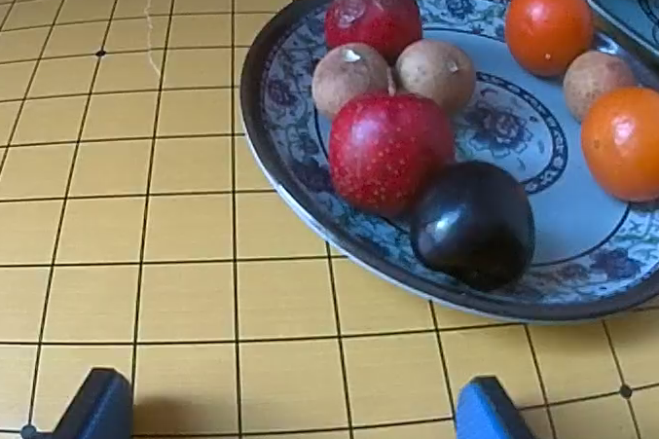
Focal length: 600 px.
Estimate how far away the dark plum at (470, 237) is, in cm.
13.0
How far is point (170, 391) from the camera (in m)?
0.126
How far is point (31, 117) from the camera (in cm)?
17.8
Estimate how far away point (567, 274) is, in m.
0.141
